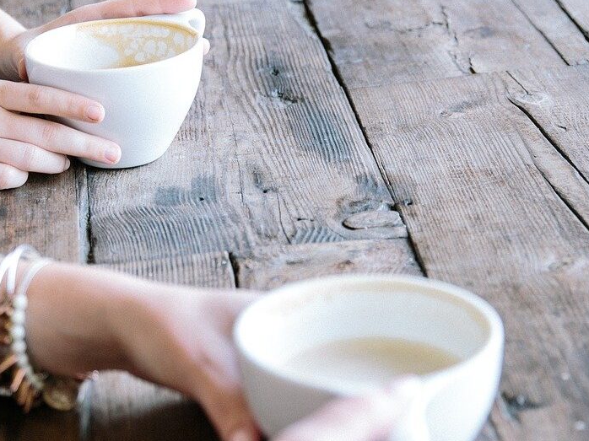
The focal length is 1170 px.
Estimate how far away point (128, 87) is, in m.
0.82
